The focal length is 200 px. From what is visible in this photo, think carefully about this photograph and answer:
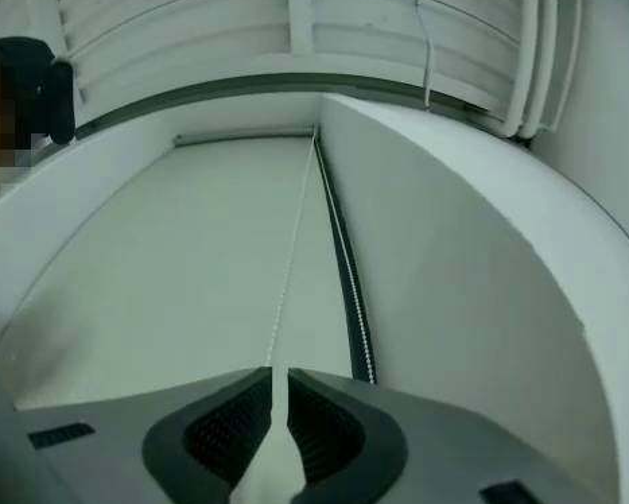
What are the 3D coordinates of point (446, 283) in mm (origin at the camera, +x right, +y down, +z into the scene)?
(101, 23, 145)

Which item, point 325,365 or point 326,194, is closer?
point 325,365

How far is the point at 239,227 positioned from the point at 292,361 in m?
0.287

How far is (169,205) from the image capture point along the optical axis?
0.448 meters

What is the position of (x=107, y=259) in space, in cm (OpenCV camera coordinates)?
(-44.1, 1.1, 29.8)

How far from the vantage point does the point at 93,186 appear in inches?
15.69

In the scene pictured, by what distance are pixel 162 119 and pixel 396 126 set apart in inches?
42.05

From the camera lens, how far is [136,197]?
0.477 metres

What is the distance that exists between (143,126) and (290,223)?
83.0 centimetres

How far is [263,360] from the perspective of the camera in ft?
0.743

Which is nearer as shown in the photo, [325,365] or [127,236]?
[325,365]

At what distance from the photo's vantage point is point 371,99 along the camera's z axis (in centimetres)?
104.7

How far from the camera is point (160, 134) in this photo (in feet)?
2.355

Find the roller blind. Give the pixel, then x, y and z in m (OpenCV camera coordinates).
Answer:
[166, 282], at (-0.250, 0.051, 0.285)

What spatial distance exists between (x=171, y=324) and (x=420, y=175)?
0.354 meters

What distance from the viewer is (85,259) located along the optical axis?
288 millimetres

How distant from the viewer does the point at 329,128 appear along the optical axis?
0.662m

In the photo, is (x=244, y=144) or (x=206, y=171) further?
(x=244, y=144)
